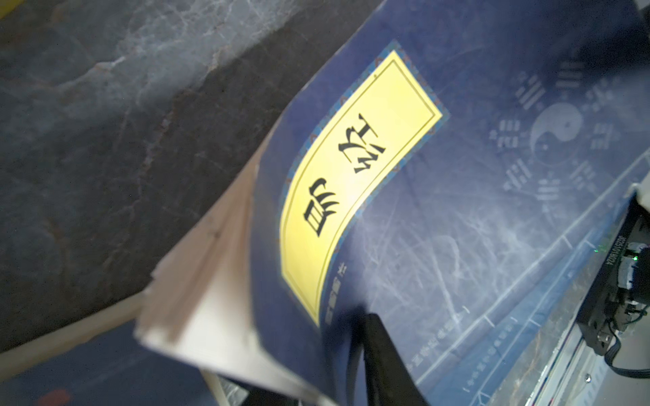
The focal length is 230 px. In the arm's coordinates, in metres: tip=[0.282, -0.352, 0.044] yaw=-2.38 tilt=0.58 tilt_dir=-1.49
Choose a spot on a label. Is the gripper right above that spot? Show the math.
Label: pixel (389, 113)
Going straight down, the gripper lands at: (304, 299)
Gap right in the image ≈ 0.020 m
Gap up in the image ≈ 0.082 m
Image right, in the arm's axes = (cos(yaw), sin(yaw)) = (cos(-2.38), sin(-2.38)) = (-0.724, -0.690)
Image up, in the arm's axes = (-sin(yaw), cos(yaw)) = (0.690, -0.724)
Move = gap right * image right + gap up * image up = 0.020 * (-0.724, -0.690) + 0.082 * (0.690, -0.724) = (0.042, -0.073) m
Target = tip + move = (0.282, -0.352) + (0.042, -0.073) = (0.324, -0.425) m
Distance to move = sqrt(0.042^2 + (-0.073)^2) = 0.084 m
Lined up (within 0.02 m)? 0.084 >= 0.02, so no
